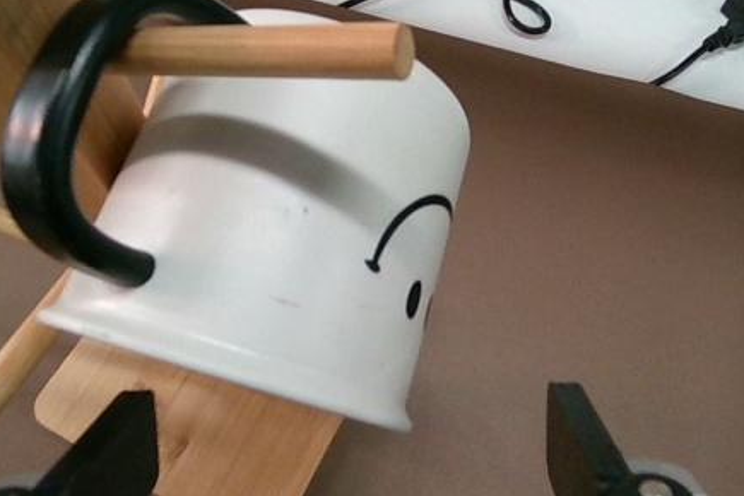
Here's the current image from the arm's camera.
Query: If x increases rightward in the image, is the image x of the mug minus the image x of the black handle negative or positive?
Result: positive
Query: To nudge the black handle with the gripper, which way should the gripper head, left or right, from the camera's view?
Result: left
